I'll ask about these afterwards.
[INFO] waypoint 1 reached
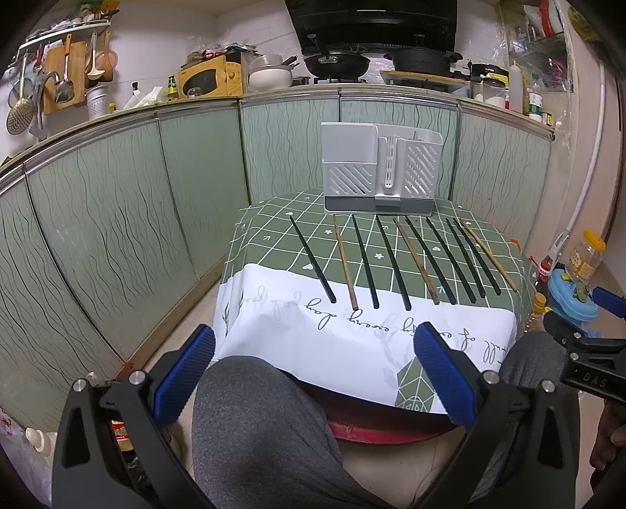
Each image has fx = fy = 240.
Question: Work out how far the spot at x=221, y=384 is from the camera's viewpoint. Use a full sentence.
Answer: The range from the camera to the spot at x=221, y=384 is 8 inches.

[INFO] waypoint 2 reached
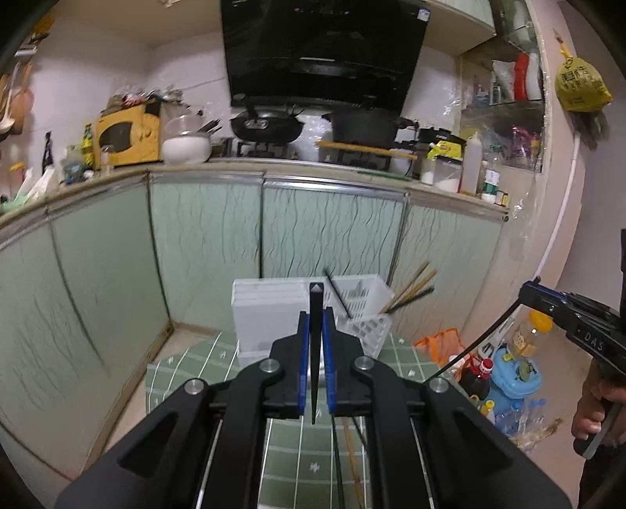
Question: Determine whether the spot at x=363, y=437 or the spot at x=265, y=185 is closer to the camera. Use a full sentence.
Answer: Of the spot at x=265, y=185 and the spot at x=363, y=437, the one nearer the lens is the spot at x=363, y=437.

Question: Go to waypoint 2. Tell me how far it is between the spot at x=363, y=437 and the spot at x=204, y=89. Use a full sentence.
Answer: Measured in 3D, the distance from the spot at x=363, y=437 to the spot at x=204, y=89 is 63 inches.

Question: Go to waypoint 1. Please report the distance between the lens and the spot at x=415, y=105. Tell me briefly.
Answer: The depth of the spot at x=415, y=105 is 26 inches.

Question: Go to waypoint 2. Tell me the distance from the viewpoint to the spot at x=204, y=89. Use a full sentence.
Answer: Relative to the camera, the spot at x=204, y=89 sits at a depth of 40 inches.

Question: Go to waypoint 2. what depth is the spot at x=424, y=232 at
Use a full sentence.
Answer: From where the picture was taken, the spot at x=424, y=232 is about 29 inches away.

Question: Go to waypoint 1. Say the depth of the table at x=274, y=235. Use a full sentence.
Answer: The table at x=274, y=235 has a depth from the camera of 17 inches.

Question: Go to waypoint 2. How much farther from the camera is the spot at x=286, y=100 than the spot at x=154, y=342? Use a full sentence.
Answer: Along the viewing axis, the spot at x=286, y=100 lies beyond the spot at x=154, y=342 by 8 inches.

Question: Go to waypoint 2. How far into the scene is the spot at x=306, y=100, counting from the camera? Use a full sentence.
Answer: The camera is separated from the spot at x=306, y=100 by 40 inches.

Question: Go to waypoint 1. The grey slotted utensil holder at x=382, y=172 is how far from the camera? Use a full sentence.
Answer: Looking through the camera, the grey slotted utensil holder at x=382, y=172 is about 17 inches away.

